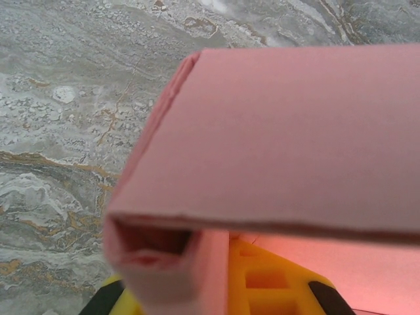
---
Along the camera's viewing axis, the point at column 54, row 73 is 14 centimeters out.
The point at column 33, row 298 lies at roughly 11 centimeters from the camera.
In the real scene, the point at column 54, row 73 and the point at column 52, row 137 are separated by 4 centimeters, point to point.
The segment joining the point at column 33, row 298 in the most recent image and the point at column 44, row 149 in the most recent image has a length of 7 centimeters.
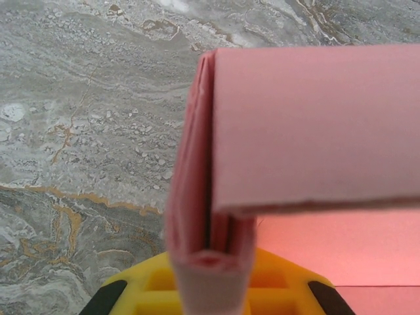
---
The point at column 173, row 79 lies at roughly 15 centimeters from the camera.
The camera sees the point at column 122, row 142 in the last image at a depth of 13 centimeters.
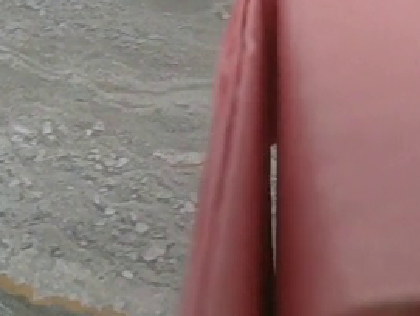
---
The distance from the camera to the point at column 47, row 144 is 17 centimeters.
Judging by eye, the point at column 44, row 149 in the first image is 12 centimeters from the camera.
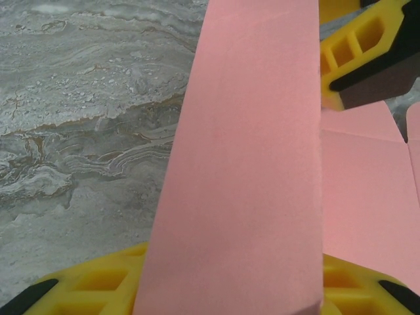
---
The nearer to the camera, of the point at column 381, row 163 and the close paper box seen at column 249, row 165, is the close paper box seen at column 249, row 165.
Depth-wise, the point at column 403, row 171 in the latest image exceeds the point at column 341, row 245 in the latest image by 3 centimeters.
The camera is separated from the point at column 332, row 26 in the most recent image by 27 centimeters.
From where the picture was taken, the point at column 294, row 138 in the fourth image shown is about 6 centimeters away.
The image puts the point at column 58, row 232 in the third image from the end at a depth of 11 centimeters.
